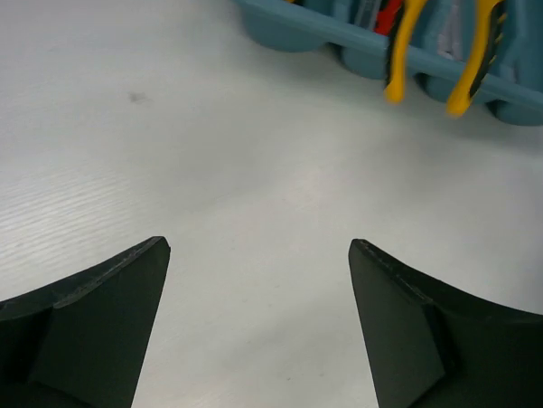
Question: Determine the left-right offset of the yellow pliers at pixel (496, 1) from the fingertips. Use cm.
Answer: right by 11.9 cm

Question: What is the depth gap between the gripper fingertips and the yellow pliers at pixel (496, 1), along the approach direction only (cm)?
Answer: 11.0 cm

